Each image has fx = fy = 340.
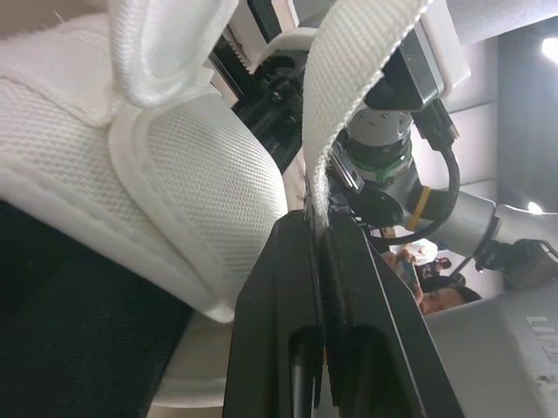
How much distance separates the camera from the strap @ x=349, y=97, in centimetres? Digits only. 6.9
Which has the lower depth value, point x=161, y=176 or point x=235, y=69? point x=161, y=176
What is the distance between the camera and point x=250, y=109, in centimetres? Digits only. 16.8
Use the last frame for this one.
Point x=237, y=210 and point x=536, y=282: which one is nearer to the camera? point x=237, y=210
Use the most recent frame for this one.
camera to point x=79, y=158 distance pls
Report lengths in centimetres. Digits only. 6.7
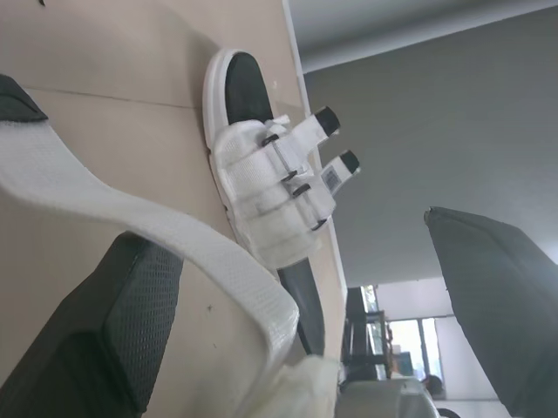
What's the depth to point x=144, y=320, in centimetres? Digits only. 6.9
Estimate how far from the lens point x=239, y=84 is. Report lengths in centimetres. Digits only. 25.8
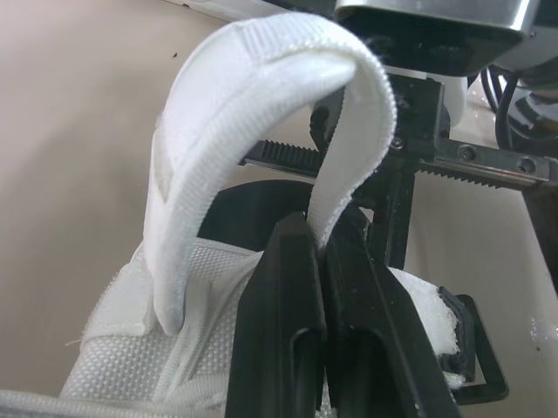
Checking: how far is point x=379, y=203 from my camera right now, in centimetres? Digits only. 12.5
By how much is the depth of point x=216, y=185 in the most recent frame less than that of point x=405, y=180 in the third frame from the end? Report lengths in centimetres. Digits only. 27.5
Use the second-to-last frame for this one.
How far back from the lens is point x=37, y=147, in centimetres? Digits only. 7.8
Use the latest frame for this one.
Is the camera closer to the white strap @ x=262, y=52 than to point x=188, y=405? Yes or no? Yes.
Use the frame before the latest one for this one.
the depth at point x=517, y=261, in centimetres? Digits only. 6.7
